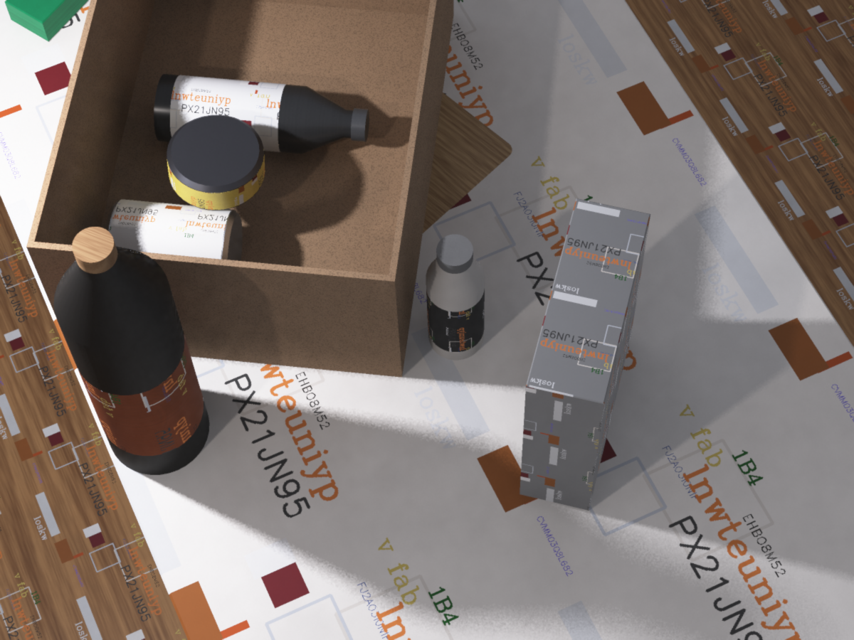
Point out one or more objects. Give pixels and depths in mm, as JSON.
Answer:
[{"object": "can", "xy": [215, 162], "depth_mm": 1589}]

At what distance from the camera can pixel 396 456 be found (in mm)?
1561

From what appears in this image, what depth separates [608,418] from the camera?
1.502 metres

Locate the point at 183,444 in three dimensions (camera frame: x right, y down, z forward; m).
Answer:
(-0.204, 0.105, 1.529)

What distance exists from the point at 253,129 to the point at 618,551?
0.488 meters

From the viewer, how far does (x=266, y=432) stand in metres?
1.575

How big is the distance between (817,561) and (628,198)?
0.382 metres

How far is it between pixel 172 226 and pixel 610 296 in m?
0.414

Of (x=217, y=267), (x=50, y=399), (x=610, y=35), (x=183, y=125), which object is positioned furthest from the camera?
(x=50, y=399)

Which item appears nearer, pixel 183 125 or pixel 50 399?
pixel 183 125

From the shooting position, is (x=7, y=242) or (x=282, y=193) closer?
(x=282, y=193)

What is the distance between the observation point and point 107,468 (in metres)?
2.479

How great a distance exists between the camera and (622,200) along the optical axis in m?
1.678

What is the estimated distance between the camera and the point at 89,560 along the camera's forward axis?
7.926 ft

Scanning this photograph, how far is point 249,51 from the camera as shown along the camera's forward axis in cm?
176.5

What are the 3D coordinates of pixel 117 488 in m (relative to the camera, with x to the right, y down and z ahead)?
(-0.419, 0.228, 2.465)

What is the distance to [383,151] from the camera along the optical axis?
5.600ft

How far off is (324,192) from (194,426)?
280 millimetres
